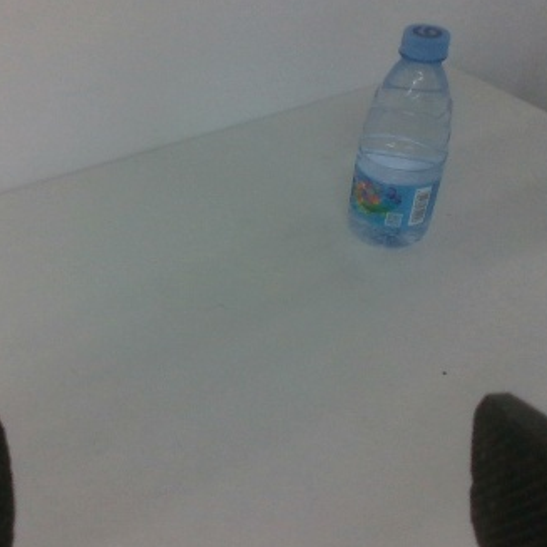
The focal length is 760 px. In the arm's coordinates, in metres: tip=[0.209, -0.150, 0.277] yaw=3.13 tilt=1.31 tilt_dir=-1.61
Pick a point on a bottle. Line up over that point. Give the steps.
Bottle: pixel (405, 139)
Going straight down, the gripper lands: below the image
Gap right in the image: about 0.136 m
Gap up in the image: about 0.402 m
Image right, in the arm's axes = (cos(yaw), sin(yaw)) = (cos(3.13), sin(3.13)) = (-1.000, 0.012)
Image up, in the arm's axes = (-sin(yaw), cos(yaw)) = (-0.012, -1.000)
Move = gap right * image right + gap up * image up = 0.136 * (-1.000, 0.012) + 0.402 * (-0.012, -1.000) = (-0.141, -0.400) m
Goal = tip + move = (0.209, -0.150) + (-0.141, -0.400) = (0.068, -0.550) m
Length of the move = sqrt((-0.141)^2 + (-0.400)^2) = 0.424 m
Lined up before the move (within 0.02 m)? 0.424 >= 0.02, so no
